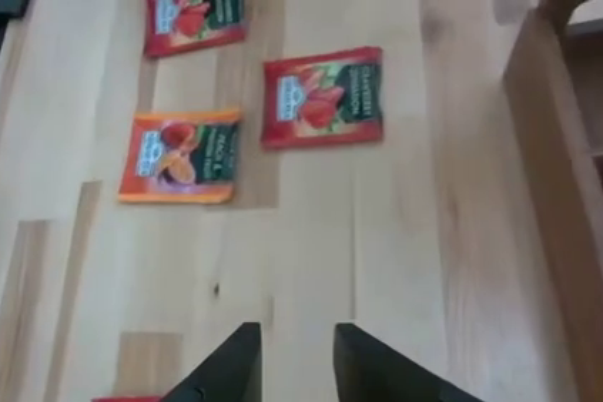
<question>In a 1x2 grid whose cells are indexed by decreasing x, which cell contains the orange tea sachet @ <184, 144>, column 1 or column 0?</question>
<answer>column 1</answer>
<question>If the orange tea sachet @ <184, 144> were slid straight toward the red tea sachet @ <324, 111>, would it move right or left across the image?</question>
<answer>right</answer>
